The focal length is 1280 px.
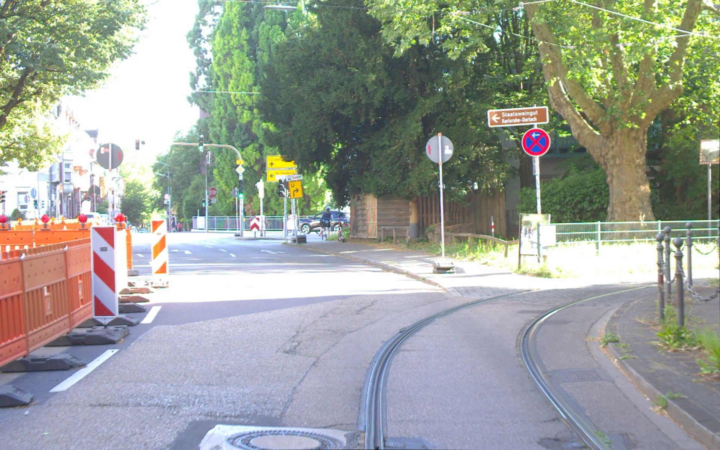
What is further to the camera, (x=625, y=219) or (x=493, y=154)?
(x=493, y=154)

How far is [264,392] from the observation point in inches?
429

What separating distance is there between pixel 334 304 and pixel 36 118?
4944 centimetres

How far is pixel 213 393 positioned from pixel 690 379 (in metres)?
4.00

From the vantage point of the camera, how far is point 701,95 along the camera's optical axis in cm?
4487

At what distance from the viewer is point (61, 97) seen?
59.2 meters

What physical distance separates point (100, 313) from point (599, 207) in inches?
1127

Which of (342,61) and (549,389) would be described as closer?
(549,389)

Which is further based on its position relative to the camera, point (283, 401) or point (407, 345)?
point (407, 345)

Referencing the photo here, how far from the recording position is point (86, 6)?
4816 cm

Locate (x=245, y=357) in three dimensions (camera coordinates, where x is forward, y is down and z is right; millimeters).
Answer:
(13331, 1408, -1164)

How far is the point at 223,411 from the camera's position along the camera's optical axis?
9.74 m

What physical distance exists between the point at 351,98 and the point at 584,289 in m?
21.3

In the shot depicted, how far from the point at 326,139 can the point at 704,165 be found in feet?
46.2

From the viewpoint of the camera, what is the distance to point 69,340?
13.6m

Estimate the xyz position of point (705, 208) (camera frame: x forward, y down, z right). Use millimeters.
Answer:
(44956, -412, 12158)

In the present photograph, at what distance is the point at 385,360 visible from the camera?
13272mm

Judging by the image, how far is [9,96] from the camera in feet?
175

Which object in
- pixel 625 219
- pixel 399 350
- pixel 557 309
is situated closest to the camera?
pixel 399 350

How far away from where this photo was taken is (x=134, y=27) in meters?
48.4

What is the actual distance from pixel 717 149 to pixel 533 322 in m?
30.2

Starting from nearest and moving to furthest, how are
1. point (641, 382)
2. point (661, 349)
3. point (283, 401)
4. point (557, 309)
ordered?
point (283, 401)
point (641, 382)
point (661, 349)
point (557, 309)

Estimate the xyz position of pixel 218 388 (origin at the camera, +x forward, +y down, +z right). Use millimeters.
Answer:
(11143, 1448, -1205)
